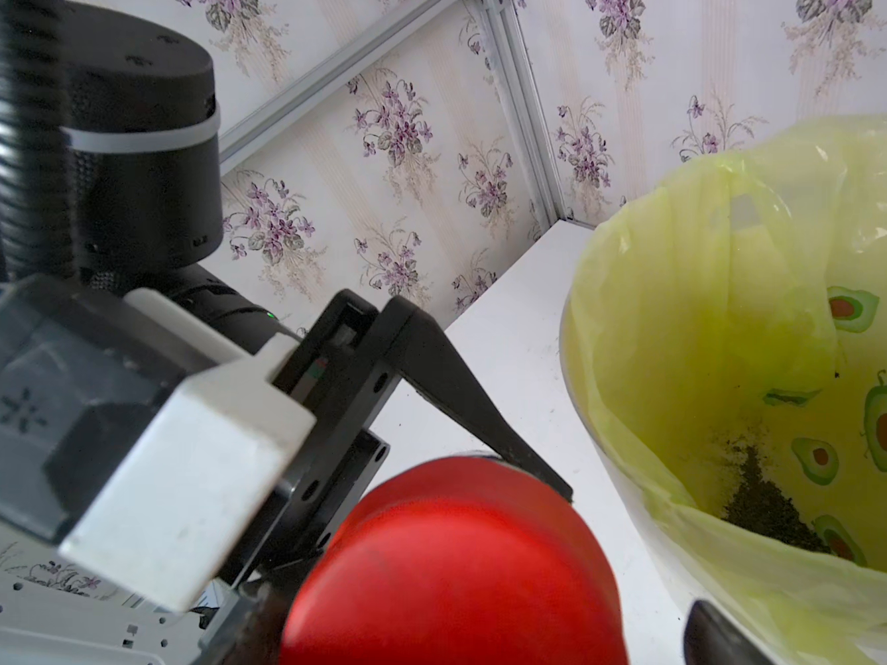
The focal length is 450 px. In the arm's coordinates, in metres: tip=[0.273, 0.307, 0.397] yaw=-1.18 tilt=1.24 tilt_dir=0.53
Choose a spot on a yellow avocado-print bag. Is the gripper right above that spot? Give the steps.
Yellow avocado-print bag: at (732, 321)
Spot straight below the gripper: (482, 625)
Offset right in the image ≈ 0.135 m
Offset up in the image ≈ 0.245 m
Image right, in the arm's axes = (cos(yaw), sin(yaw)) = (cos(-1.18), sin(-1.18)) = (0.381, -0.925)
Image up, in the arm's axes = (-sin(yaw), cos(yaw)) = (0.925, 0.381)
Move = offset right · image right + offset up · image up = 0.135 · (0.381, -0.925) + 0.245 · (0.925, 0.381) = (0.278, -0.032) m
Target = tip + move = (0.273, 0.307) + (0.278, -0.032) = (0.551, 0.275) m
Distance to move = √(0.278² + (-0.032)²) = 0.280 m
Lined up (within 0.02 m)? 0.280 ≥ 0.02, so no
